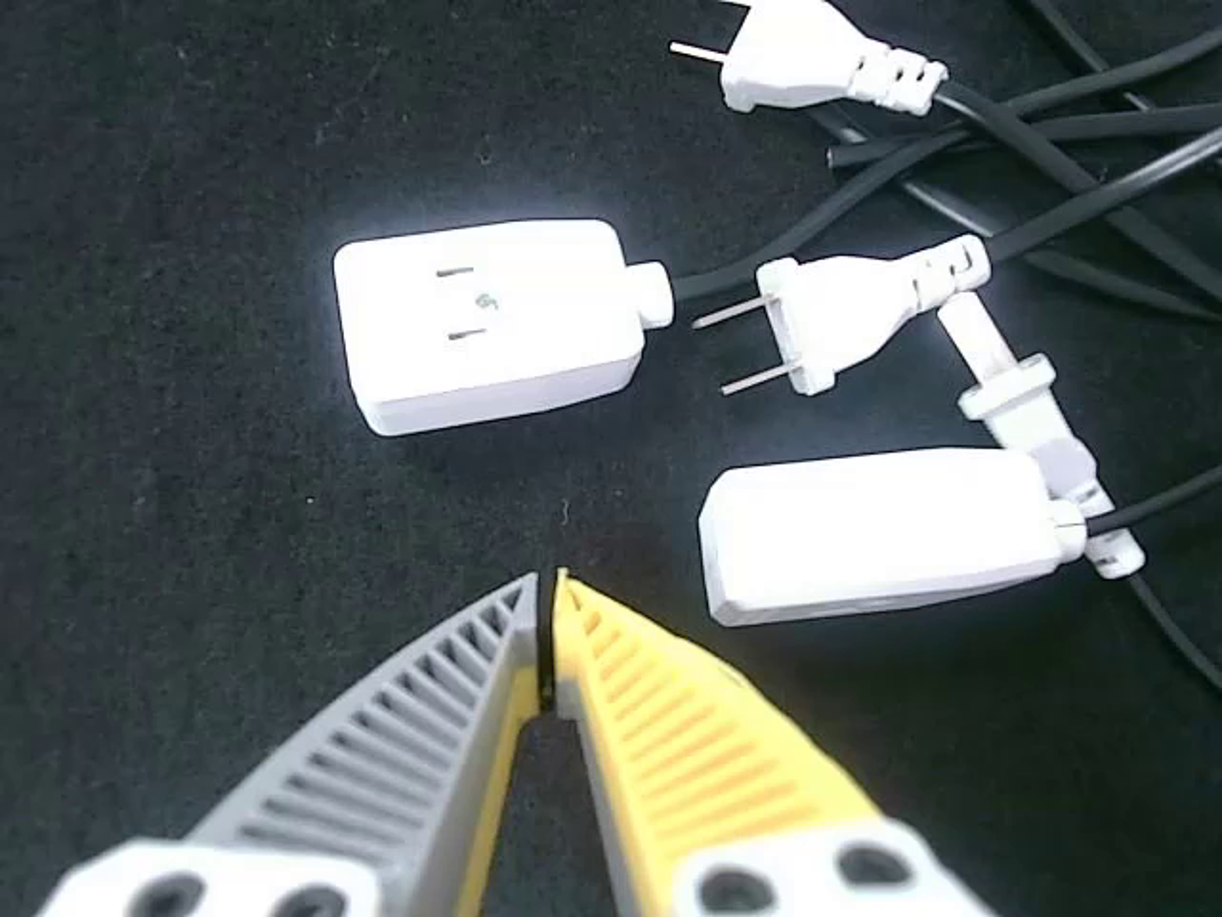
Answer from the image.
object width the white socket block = 3 centimeters
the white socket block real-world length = 6 centimeters
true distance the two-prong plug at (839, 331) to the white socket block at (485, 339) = 6 centimeters
